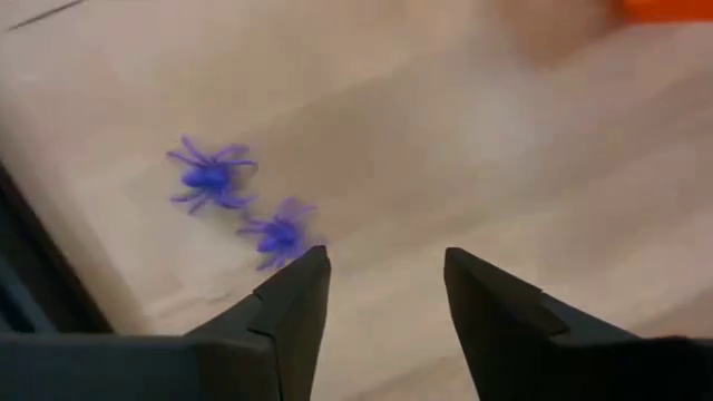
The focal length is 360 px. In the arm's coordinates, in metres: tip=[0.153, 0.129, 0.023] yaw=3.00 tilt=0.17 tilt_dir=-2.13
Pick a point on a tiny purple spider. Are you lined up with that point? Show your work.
Tiny purple spider: pixel (208, 178)
Going straight down, the gripper lands at: (377, 233)
Offset right in the image ≈ -0.064 m
Offset up in the image ≈ 0.023 m
Image right, in the arm's axes = (cos(yaw), sin(yaw)) = (cos(3.00), sin(3.00)) = (-0.990, 0.141)
Image up, in the arm's axes = (-sin(yaw), cos(yaw)) = (-0.141, -0.990)
Move = offset right · image right + offset up · image up = -0.064 · (-0.990, 0.141) + 0.023 · (-0.141, -0.990) = (0.060, -0.032) m
Goal = tip + move = (0.153, 0.129) + (0.060, -0.032) = (0.213, 0.097) m
Length of the move = √(0.060² + (-0.032)²) = 0.068 m
Lined up (within 0.02 m)? 0.068 ≥ 0.02, so no
